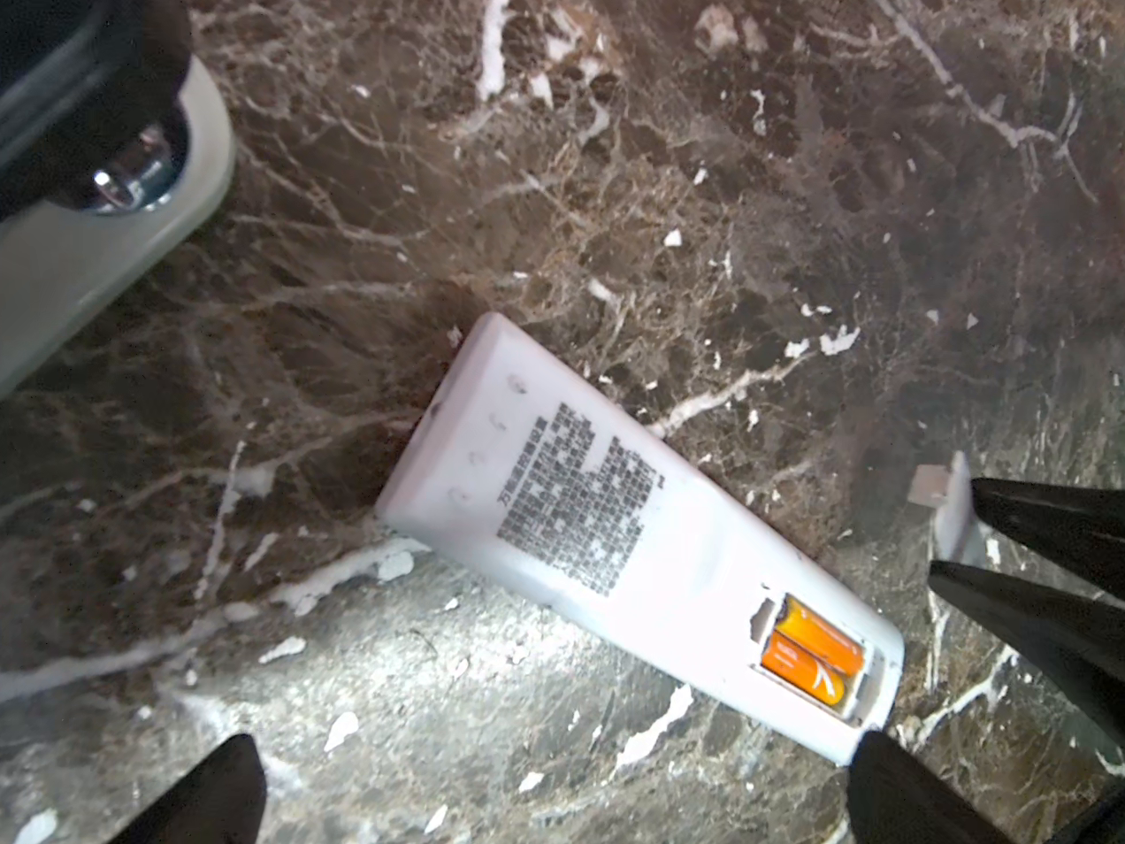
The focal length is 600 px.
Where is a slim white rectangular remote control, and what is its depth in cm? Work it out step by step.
Location: (535, 484)
Edges: (614, 643), (704, 475)
Span in pixels = √((704 − 614)² + (643 − 475)²) = 191 px
Real span ≈ 4.6 cm
Depth = focal length × real span / span in pixels = 600 × 4.6 / 191 = 14.5 cm
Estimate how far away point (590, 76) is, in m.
0.154
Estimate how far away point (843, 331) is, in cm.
20.9
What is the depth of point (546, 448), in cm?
13.4
